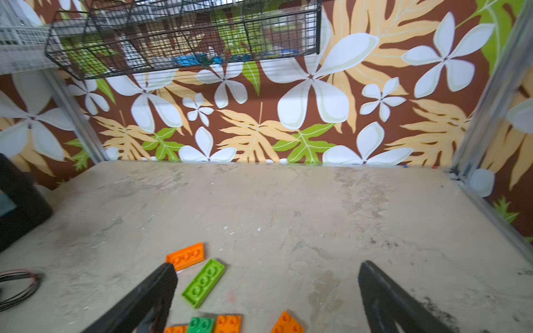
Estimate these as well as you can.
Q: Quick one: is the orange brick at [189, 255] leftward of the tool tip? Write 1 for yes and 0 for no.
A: 1
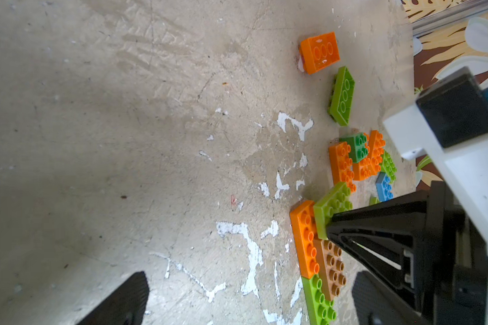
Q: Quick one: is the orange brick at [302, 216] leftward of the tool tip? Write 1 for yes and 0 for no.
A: 0
